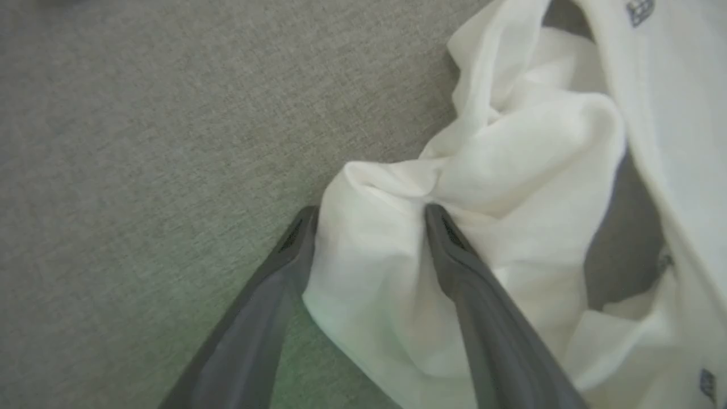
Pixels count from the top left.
From the look of it, the point at (63, 330) is 3.2 inches from the camera.
In the real scene, the point at (268, 48) and the point at (263, 63) are separated by 0.2 inches, point to point.
Relative to the camera, the point at (217, 51) sits at a depth of 3.5 inches.
The estimated depth of the point at (263, 63) from the camera is 3.6 inches.
